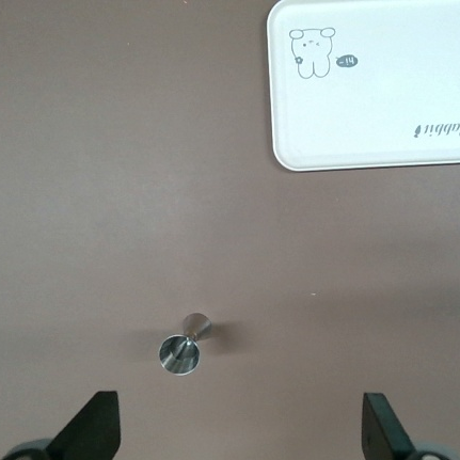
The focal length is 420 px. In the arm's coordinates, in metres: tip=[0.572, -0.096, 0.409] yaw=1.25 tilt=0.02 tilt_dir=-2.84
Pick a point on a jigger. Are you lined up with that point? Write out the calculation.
Jigger: pixel (179, 351)
Where the gripper would land: (263, 284)
Offset right in the image ≈ -0.097 m
Offset up in the image ≈ -0.063 m
Image right, in the arm's axes = (cos(yaw), sin(yaw)) = (cos(1.25), sin(1.25)) = (0.315, 0.949)
Image up, in the arm's axes = (-sin(yaw), cos(yaw)) = (-0.949, 0.315)
Move = offset right · image right + offset up · image up = -0.097 · (0.315, 0.949) + (-0.063) · (-0.949, 0.315) = (0.029, -0.112) m
Goal = tip + move = (0.572, -0.096) + (0.029, -0.112) = (0.601, -0.208) m
Distance to move = √(0.029² + (-0.112)²) = 0.116 m
Lined up (within 0.02 m)? 0.116 ≥ 0.02, so no
